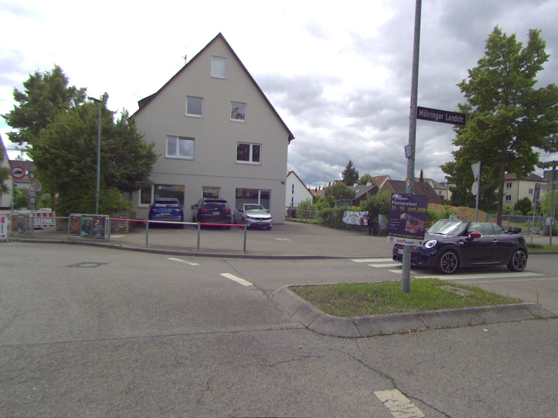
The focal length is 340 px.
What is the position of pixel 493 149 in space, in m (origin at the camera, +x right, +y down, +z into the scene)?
(10.46, -2.81, 17.01)

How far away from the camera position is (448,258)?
9.18 m

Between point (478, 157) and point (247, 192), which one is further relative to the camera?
point (247, 192)

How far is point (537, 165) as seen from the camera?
53.4 feet

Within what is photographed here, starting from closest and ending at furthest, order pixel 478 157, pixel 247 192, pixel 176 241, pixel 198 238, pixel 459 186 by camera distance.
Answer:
pixel 176 241
pixel 198 238
pixel 478 157
pixel 247 192
pixel 459 186

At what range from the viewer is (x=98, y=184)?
55.1ft

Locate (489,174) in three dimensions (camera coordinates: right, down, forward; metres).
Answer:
(10.92, -1.73, 18.09)

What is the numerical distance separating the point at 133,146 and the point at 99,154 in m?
2.31

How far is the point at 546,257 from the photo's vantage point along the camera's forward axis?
12.3 meters

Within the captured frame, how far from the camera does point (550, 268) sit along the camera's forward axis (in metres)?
10.0

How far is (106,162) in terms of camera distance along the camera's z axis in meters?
16.8

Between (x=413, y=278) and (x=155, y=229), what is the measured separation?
13.3 metres

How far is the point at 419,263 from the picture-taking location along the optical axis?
10.1m

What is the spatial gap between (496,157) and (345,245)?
30.7ft

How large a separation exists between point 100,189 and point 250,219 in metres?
7.75

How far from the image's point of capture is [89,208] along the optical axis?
1622 cm

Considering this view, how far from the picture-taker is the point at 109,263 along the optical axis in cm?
877

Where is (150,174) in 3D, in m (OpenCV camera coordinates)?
(-8.38, -2.18, 22.24)

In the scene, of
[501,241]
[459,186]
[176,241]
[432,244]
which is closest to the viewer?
[432,244]

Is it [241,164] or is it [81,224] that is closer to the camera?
[81,224]

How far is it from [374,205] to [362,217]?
0.97 meters

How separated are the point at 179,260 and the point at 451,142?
13379mm

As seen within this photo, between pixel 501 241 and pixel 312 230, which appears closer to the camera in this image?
pixel 501 241
